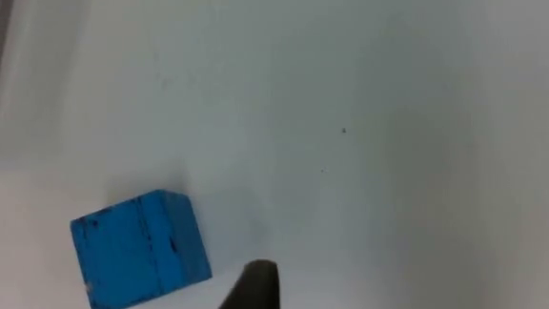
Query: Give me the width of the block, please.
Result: Approximately 6.4 cm.
